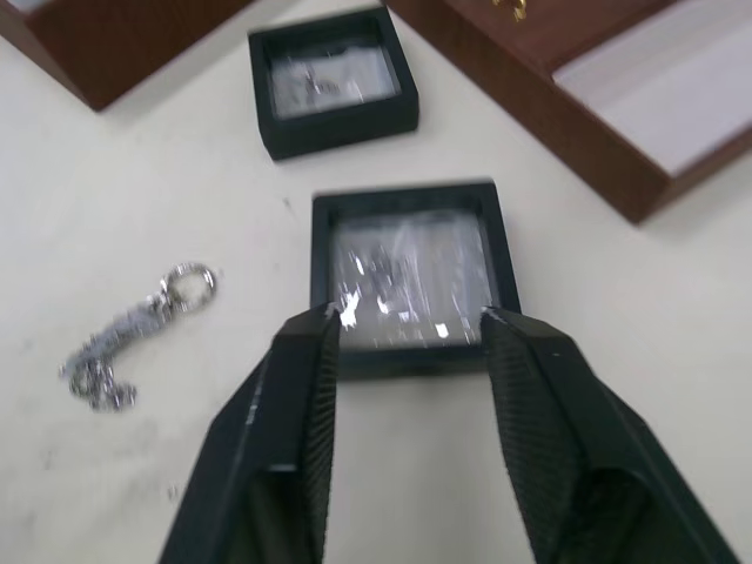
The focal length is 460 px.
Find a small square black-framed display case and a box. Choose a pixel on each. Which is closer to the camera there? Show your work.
Small square black-framed display case: pixel (384, 114), depth ~ 18.7 cm
Box: pixel (411, 261), depth ~ 16.7 cm
Comparison: 16.7 < 18.7
Answer: box
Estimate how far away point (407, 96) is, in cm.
18.6
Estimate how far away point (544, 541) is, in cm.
6.8
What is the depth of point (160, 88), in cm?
22.4
